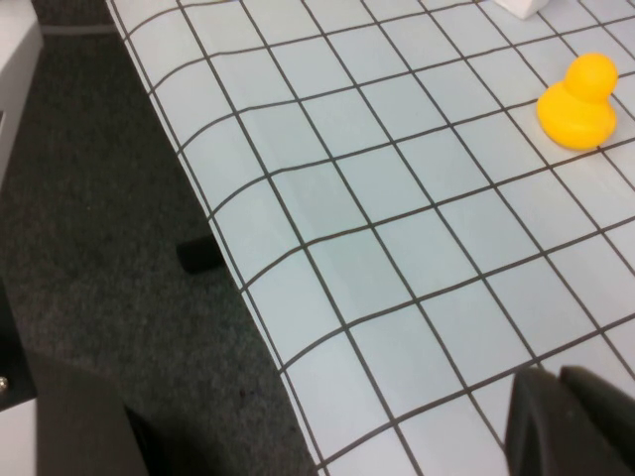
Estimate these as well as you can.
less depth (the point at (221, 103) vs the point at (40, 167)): the point at (221, 103)
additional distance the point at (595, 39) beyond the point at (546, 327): 0.122 m
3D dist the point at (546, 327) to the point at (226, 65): 0.234 m
